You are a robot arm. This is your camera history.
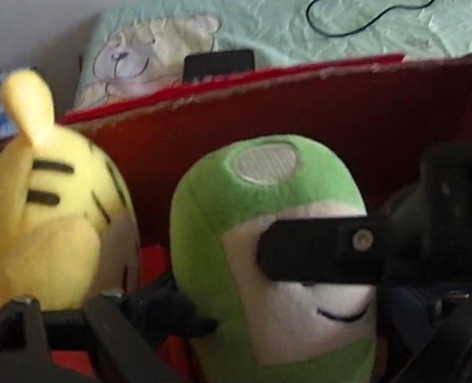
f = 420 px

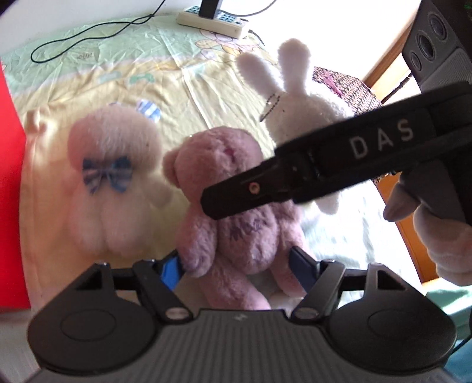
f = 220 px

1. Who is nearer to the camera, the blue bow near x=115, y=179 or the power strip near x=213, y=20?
It's the blue bow.
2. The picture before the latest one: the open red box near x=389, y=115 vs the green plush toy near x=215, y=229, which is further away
I'd go with the open red box.
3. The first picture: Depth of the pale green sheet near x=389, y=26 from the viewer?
Somewhere near 425 millimeters.
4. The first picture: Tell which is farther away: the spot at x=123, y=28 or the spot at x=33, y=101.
I'd go with the spot at x=123, y=28.
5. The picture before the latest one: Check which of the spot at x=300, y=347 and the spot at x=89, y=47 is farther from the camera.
It would be the spot at x=89, y=47.
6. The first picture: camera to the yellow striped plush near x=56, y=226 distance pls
Around 121 millimeters.
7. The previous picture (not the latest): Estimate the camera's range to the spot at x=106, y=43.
The spot at x=106, y=43 sits about 468 millimeters away.
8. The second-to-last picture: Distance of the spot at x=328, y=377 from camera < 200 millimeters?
yes
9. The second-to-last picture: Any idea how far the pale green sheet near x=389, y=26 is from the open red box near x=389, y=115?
Estimated: 262 millimeters.
